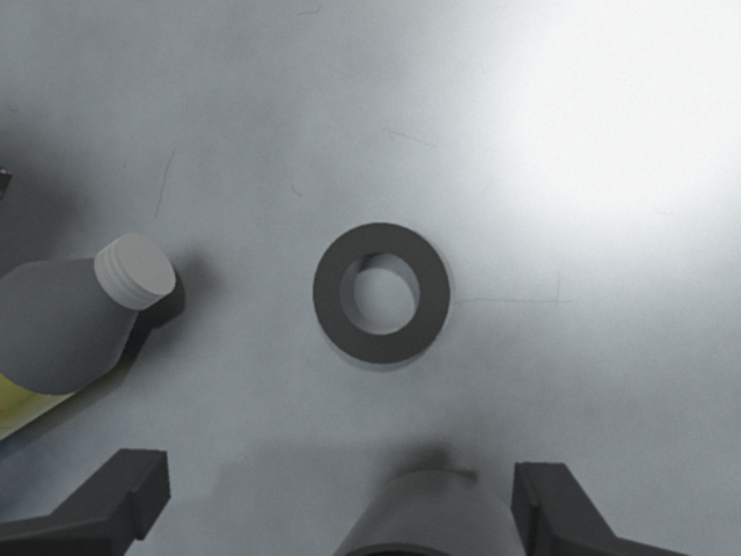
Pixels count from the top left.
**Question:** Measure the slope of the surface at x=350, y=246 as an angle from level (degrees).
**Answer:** 0

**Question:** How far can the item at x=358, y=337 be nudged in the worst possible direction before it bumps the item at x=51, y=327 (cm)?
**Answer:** 6

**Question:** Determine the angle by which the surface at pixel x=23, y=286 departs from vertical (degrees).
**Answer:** 50

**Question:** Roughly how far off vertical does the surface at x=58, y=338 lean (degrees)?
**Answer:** 49

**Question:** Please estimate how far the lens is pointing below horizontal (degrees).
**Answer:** 75

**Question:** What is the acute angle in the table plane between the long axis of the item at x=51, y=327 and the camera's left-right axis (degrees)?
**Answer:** 30

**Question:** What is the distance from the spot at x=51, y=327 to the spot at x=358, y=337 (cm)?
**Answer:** 12

